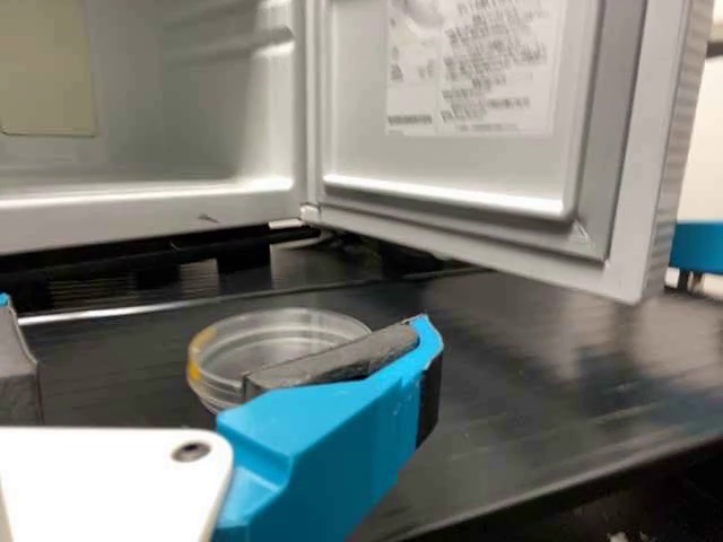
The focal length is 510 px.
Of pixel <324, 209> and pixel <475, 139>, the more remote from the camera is pixel <324, 209>.
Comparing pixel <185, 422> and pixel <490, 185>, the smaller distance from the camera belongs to pixel <185, 422>.
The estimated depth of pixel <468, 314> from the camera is 38 centimetres.
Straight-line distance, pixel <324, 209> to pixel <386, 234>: 11 centimetres.
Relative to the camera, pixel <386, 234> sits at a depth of 45 centimetres.
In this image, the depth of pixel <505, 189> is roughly 33 centimetres.
